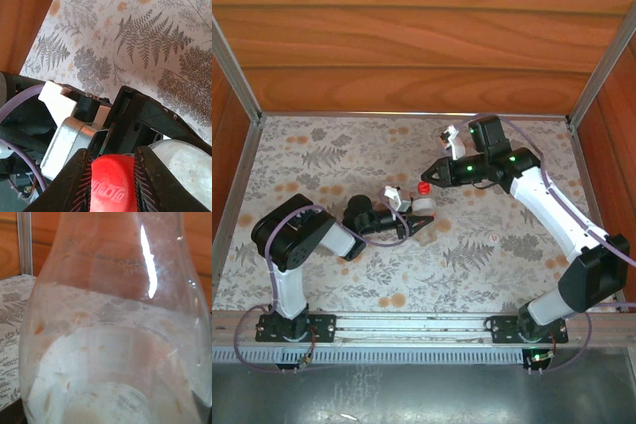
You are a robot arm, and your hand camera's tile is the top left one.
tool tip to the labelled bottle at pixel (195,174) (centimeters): 7.8
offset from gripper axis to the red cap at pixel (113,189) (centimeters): right 0.0; down 1.4
